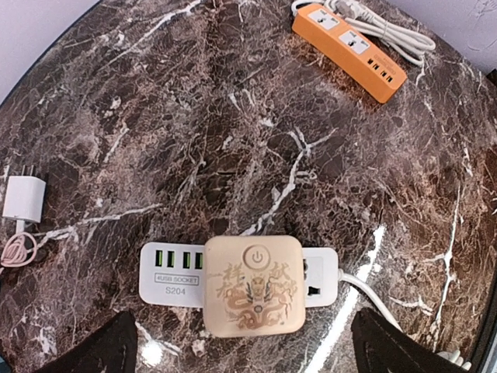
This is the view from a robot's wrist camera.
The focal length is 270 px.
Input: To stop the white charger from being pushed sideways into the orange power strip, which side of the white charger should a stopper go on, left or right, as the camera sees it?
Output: Right
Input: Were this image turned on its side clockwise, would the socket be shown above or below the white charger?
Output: Below
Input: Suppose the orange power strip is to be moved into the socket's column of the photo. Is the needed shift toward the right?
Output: No
